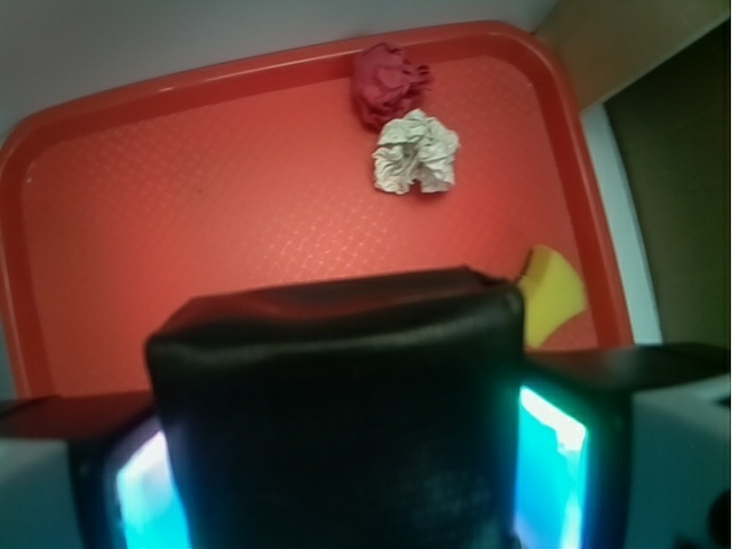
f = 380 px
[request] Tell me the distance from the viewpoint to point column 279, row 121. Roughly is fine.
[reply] 25 centimetres
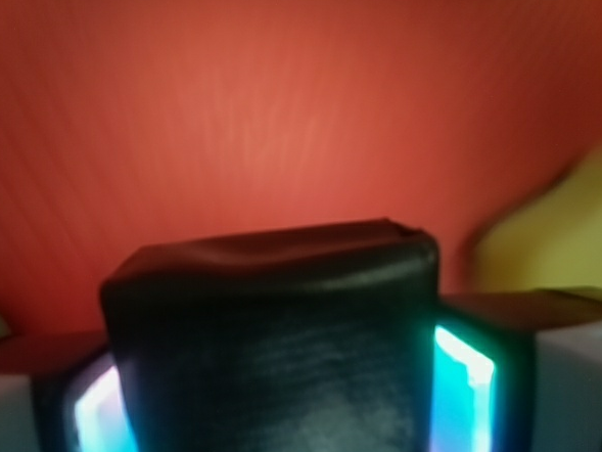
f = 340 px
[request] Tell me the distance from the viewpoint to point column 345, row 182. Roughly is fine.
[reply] 12 centimetres
